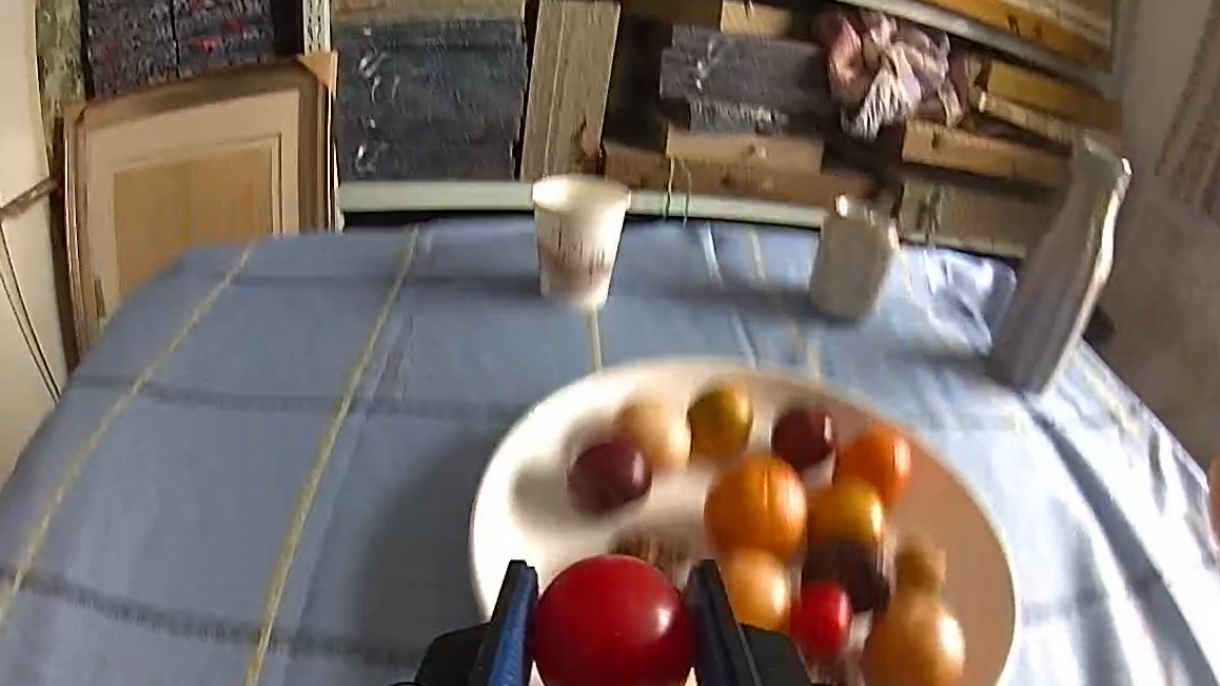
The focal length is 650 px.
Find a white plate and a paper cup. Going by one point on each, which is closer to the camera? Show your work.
White plate: pixel (523, 514), depth ≈ 29.3 cm
Paper cup: pixel (581, 210), depth ≈ 43.7 cm
Comparison: 29.3 < 43.7
Closer to the camera: white plate
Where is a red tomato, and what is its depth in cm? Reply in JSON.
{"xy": [610, 628], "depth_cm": 10.4}
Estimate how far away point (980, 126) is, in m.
1.158
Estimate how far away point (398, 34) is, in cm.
105.2
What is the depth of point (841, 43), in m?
1.129
